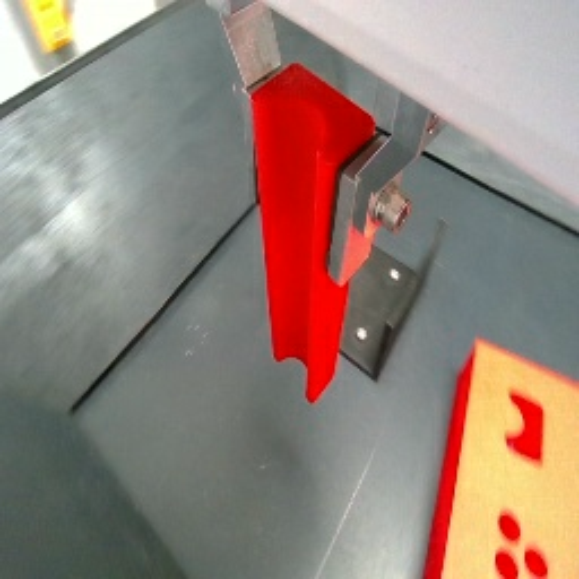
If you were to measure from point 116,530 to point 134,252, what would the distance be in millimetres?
207

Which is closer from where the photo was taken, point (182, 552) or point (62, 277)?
point (182, 552)

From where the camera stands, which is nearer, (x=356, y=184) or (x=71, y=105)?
(x=356, y=184)

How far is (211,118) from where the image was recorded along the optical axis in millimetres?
449

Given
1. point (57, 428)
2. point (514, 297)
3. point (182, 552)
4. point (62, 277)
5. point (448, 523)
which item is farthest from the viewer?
point (514, 297)

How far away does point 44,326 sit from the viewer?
335mm

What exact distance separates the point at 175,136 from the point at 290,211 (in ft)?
1.029

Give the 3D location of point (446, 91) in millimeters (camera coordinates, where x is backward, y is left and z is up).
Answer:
(-70, -33, 30)

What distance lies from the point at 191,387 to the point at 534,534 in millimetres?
297

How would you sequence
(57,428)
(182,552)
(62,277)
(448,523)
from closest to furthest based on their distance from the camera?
(448,523) < (182,552) < (57,428) < (62,277)

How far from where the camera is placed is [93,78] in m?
0.378

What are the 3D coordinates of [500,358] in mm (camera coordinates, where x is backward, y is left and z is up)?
(-309, -192, -44)

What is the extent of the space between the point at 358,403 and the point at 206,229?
233 mm

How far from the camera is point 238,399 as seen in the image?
353 mm

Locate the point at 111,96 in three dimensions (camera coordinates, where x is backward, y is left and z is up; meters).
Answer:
(-0.387, 0.188, 0.162)

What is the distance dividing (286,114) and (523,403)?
281 millimetres

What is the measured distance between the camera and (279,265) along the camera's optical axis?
18.4 centimetres

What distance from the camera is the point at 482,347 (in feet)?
1.033

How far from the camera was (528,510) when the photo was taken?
25.2 cm

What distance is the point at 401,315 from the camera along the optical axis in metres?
0.322

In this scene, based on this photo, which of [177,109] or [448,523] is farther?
[177,109]

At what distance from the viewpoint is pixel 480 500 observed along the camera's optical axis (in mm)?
255

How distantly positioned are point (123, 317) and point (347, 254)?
30.9cm
